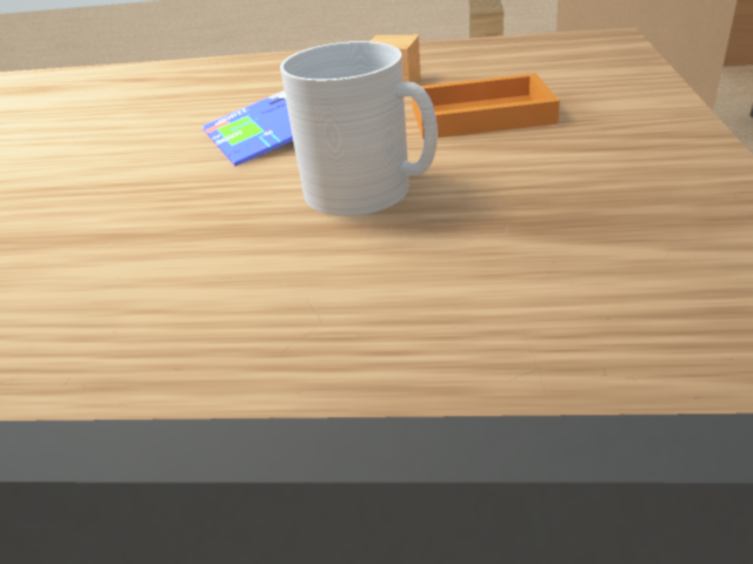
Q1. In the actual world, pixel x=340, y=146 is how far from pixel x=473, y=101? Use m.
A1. 0.249

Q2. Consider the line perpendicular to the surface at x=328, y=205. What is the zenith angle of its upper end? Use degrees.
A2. 89

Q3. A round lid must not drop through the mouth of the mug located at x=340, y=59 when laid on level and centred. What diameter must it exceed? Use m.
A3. 0.085

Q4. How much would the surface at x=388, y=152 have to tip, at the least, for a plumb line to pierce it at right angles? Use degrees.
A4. 89

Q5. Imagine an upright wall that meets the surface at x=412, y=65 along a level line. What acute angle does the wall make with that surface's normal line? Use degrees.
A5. 89

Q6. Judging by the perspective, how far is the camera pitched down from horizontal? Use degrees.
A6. 35

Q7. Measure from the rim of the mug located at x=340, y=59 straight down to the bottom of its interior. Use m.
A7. 0.101

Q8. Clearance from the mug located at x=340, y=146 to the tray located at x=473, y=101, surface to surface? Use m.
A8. 0.063

